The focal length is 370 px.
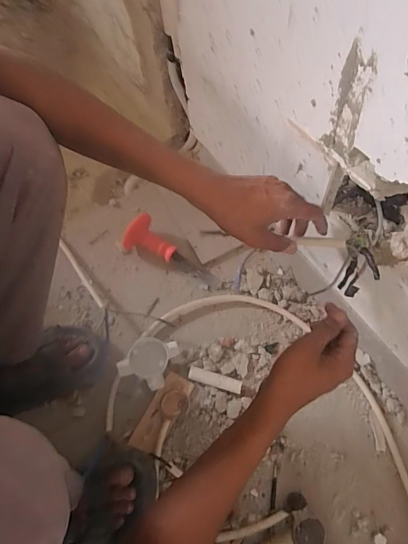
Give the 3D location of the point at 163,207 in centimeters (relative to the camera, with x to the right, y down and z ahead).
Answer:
(-8.3, -14.0, 78.3)

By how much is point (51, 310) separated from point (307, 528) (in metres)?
0.534

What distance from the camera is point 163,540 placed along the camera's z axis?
361 mm

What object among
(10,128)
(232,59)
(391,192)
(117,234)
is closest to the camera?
(10,128)

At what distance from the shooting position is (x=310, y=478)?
55.3 centimetres

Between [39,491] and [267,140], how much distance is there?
17.52 inches

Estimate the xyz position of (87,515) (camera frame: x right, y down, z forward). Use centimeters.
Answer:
(-15.1, 31.8, 51.5)

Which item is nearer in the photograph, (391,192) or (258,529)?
(391,192)

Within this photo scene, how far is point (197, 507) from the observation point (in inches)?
14.39

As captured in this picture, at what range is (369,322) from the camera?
1.736 feet

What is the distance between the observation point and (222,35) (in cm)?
44.6

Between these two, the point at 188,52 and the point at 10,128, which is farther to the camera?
the point at 188,52

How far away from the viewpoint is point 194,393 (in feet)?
2.023

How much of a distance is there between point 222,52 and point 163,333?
17.71 inches

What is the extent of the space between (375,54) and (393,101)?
0.132ft

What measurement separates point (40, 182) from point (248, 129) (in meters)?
0.311

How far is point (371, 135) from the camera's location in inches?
12.95

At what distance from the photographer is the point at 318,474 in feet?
1.816

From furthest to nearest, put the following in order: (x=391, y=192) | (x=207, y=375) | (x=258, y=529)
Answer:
(x=207, y=375) → (x=258, y=529) → (x=391, y=192)

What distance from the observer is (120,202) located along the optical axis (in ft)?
2.653

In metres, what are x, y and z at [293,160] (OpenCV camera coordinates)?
(0.111, -0.138, 0.440)

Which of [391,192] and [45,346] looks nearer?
[391,192]

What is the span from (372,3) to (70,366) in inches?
23.42
